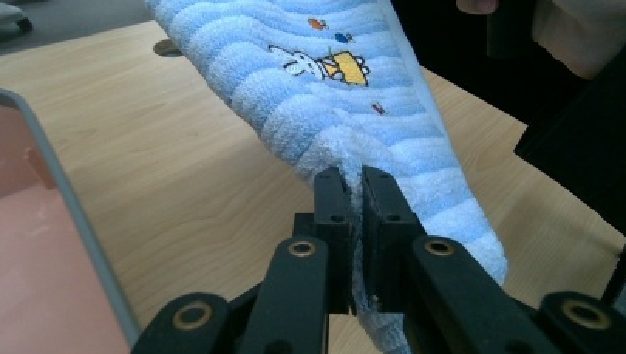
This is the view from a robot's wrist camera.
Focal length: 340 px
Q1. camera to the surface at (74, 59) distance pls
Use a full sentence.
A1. The picture puts the surface at (74, 59) at a depth of 398 mm.

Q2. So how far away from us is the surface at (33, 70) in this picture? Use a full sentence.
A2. The surface at (33, 70) lies at roughly 376 mm from the camera.

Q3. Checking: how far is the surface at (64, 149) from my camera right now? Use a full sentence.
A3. The depth of the surface at (64, 149) is 305 mm.

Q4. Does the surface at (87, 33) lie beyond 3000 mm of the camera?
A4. No.

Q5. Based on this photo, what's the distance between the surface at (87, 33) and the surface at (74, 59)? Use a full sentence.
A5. The estimated distance from the surface at (74, 59) to the surface at (87, 33) is 1418 mm.

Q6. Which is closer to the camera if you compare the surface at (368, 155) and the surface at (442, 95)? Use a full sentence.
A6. Comparing how far the surface at (368, 155) and the surface at (442, 95) are from the camera, the nearer is the surface at (368, 155).

